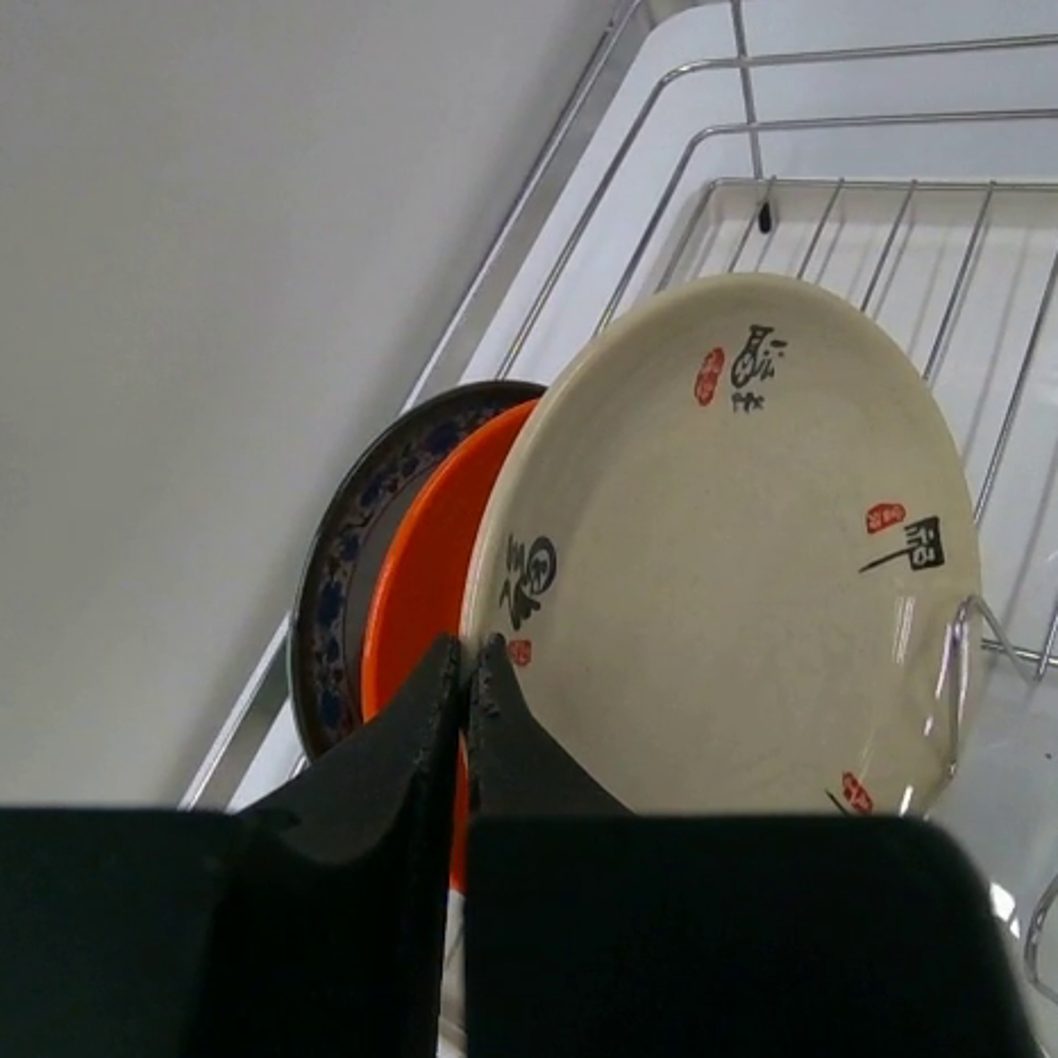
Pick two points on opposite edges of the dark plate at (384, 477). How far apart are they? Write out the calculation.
Real span ≈ 10.0 cm
Edges: (293, 706), (471, 384)
Apparent span = √((471 − 293)² + (706 − 384)²) = 368 px
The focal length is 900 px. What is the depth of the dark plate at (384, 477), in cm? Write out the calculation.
Depth = focal length × real span ÷ apparent span = 900 × 10.0 ÷ 368 = 24.5 cm
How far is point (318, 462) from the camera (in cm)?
46.6
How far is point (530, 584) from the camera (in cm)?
16.5
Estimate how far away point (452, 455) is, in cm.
22.6
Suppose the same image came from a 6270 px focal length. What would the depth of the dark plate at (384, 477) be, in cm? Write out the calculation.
Depth = focal length × real span ÷ apparent span = 6270 × 10.0 ÷ 368 = 170.4 cm
